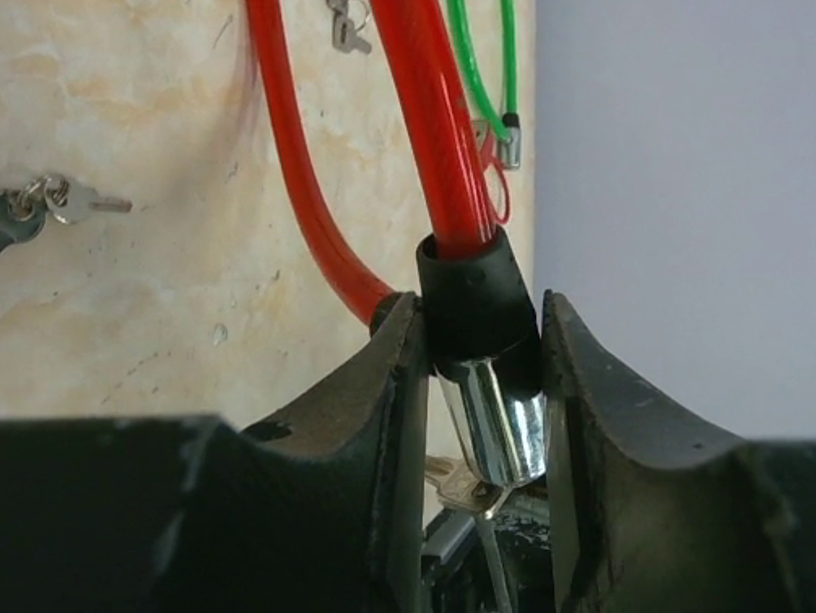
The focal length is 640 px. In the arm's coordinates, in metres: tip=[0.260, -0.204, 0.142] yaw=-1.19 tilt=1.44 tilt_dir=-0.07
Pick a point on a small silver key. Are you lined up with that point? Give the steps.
Small silver key: pixel (348, 41)
Spot straight below the gripper: (72, 319)
Gap right in the image: about 0.133 m
Gap up in the image: about 0.161 m
Image right, in the arm's axes = (cos(yaw), sin(yaw)) = (cos(-1.19), sin(-1.19)) = (0.372, -0.928)
Image up, in the arm's axes = (-sin(yaw), cos(yaw)) = (0.928, 0.372)
Move = gap right * image right + gap up * image up = 0.133 * (0.372, -0.928) + 0.161 * (0.928, 0.372) = (0.199, -0.064) m
Goal = tip + move = (0.260, -0.204) + (0.199, -0.064) = (0.459, -0.268) m
Length of the move = sqrt(0.199^2 + (-0.064)^2) = 0.209 m
Lined up (within 0.02 m)? 0.209 >= 0.02, so no
